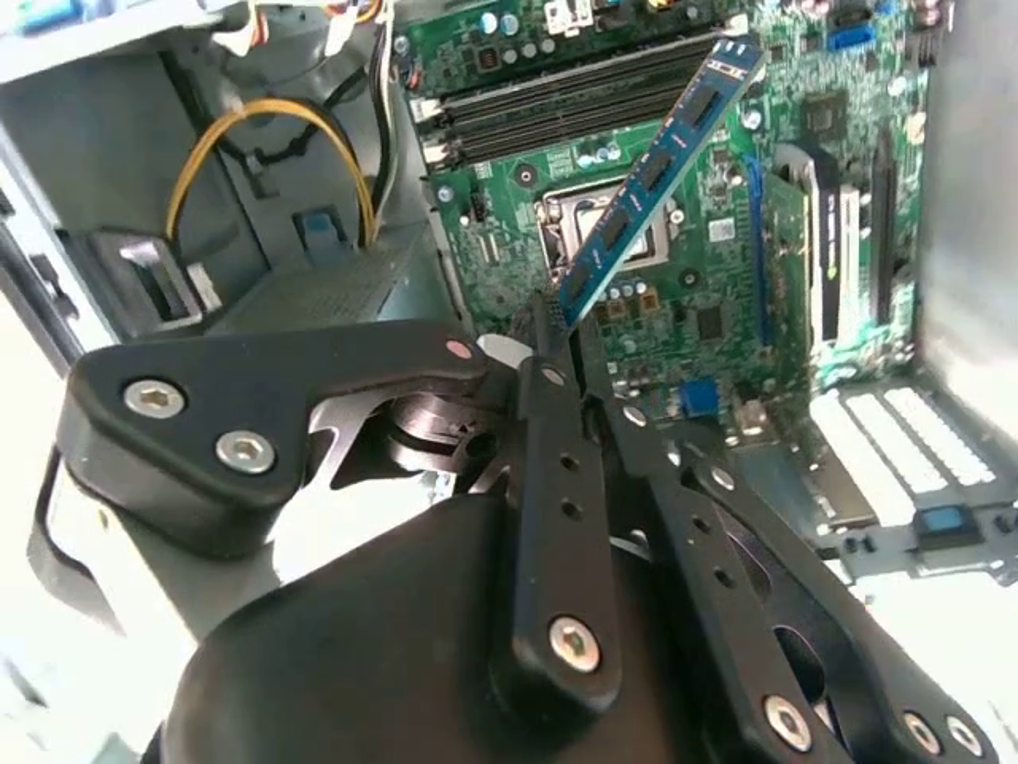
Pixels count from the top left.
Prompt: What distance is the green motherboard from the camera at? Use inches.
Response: The camera is 12.0 inches from the green motherboard.

